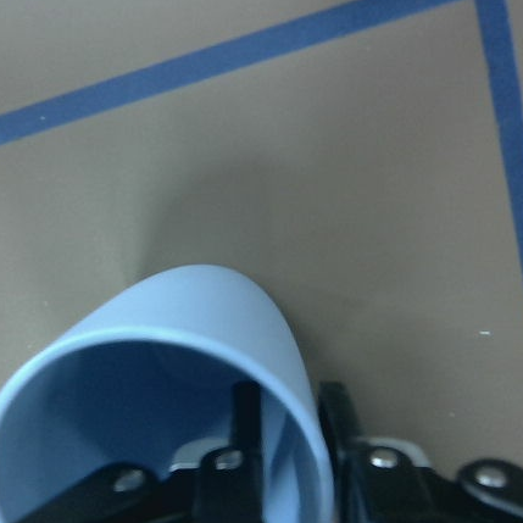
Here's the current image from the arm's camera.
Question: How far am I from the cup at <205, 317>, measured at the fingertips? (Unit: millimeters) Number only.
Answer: 45

